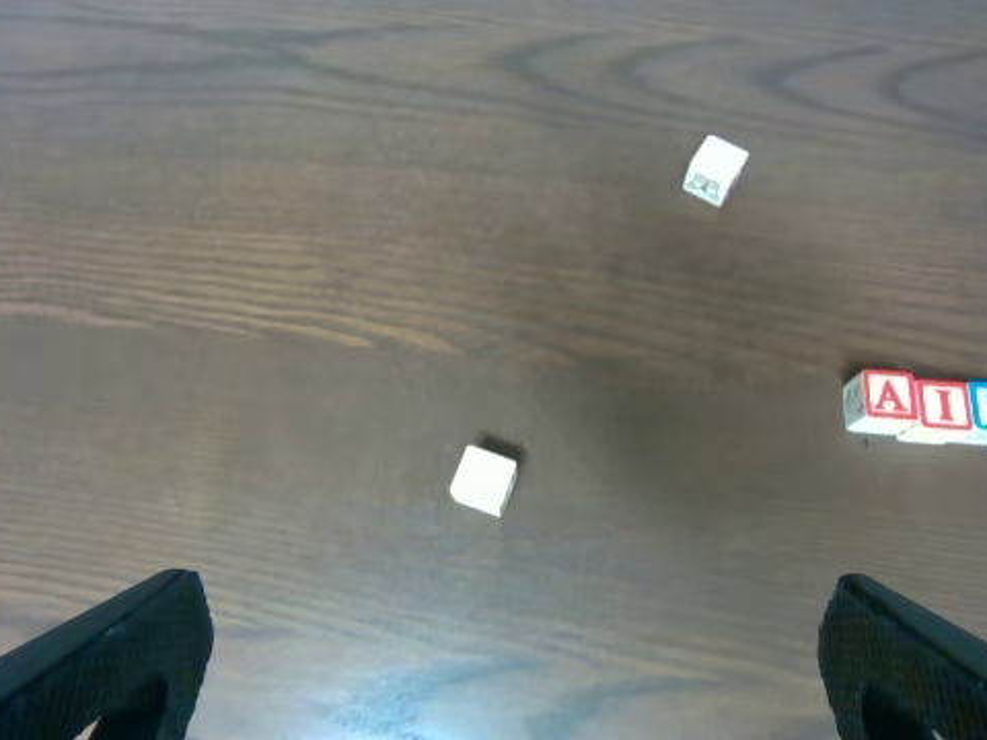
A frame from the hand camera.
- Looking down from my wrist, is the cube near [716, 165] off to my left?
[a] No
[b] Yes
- [a] No
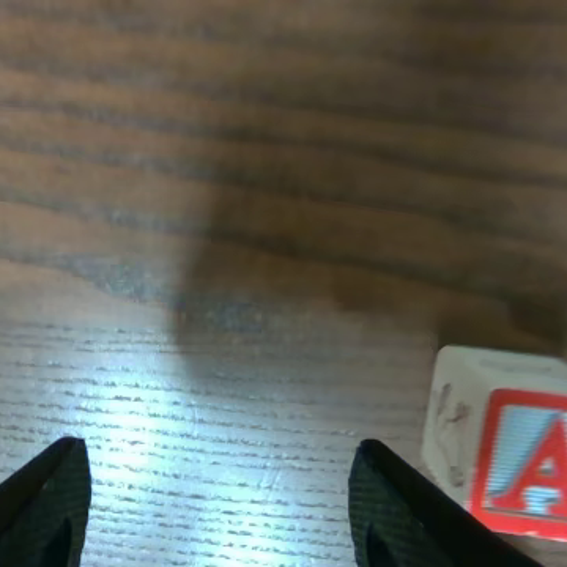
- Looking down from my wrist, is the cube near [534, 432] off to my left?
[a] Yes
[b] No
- [b] No
